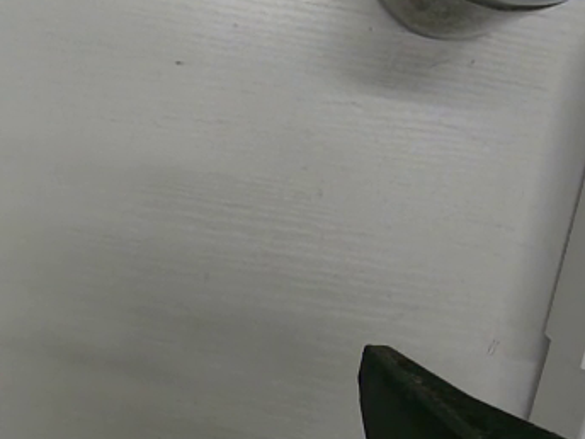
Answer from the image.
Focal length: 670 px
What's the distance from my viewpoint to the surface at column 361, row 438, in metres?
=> Somewhere near 0.291 metres.
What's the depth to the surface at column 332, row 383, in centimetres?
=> The surface at column 332, row 383 sits about 28.6 centimetres away.
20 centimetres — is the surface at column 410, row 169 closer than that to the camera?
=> no
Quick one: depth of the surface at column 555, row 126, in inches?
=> I'd say 10.8 inches.
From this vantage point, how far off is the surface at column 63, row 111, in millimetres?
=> The camera is 264 millimetres from the surface at column 63, row 111.
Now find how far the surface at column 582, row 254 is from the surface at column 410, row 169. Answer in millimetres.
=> About 70 millimetres apart.
